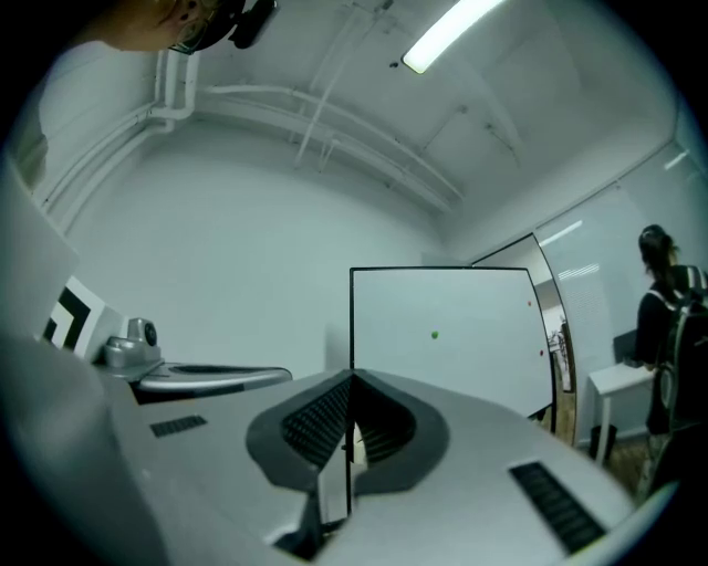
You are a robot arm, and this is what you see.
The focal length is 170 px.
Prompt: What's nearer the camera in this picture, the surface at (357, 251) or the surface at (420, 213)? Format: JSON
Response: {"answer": "surface at (357, 251)"}

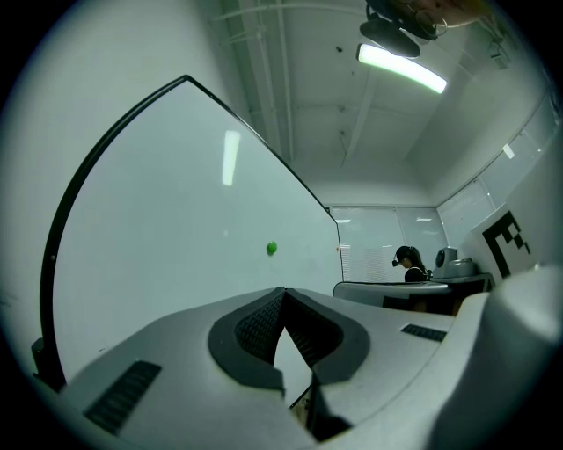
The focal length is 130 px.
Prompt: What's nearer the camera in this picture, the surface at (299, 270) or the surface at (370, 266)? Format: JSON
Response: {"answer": "surface at (299, 270)"}

